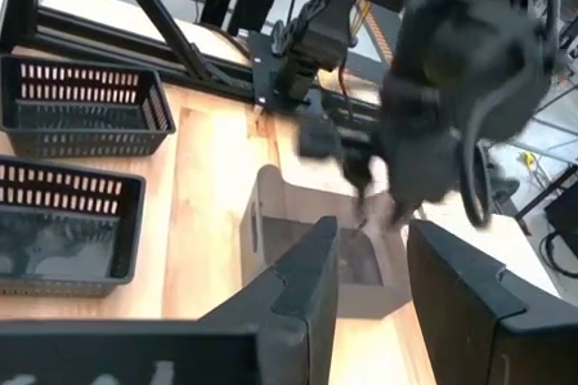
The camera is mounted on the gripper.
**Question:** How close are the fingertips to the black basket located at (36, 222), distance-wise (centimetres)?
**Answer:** ~38.9 cm

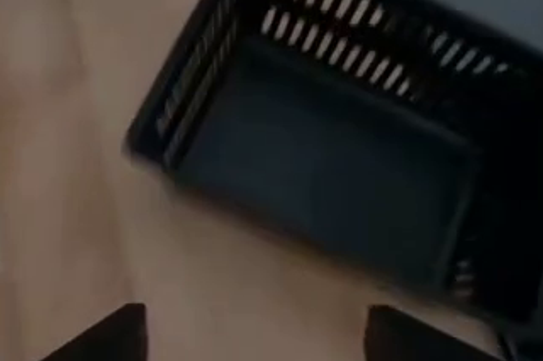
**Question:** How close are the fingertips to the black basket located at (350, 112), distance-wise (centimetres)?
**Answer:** ~19.2 cm

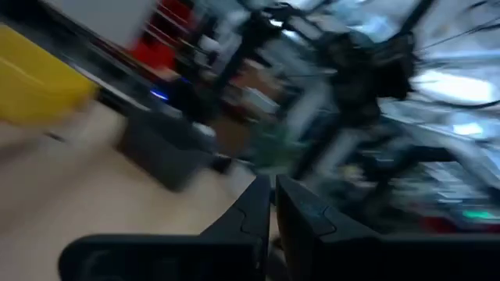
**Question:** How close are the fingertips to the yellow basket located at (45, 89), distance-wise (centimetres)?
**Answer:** ~34.4 cm

